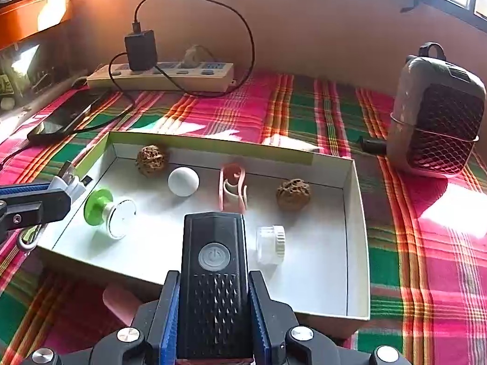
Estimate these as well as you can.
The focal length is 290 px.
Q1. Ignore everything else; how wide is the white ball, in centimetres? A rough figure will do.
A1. About 3 cm

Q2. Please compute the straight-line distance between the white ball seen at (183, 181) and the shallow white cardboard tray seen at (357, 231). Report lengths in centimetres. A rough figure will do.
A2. About 15 cm

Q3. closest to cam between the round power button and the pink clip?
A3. The round power button

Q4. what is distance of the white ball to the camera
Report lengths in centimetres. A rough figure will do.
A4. About 24 cm

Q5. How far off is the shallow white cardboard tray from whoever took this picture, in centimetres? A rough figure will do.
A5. About 19 cm

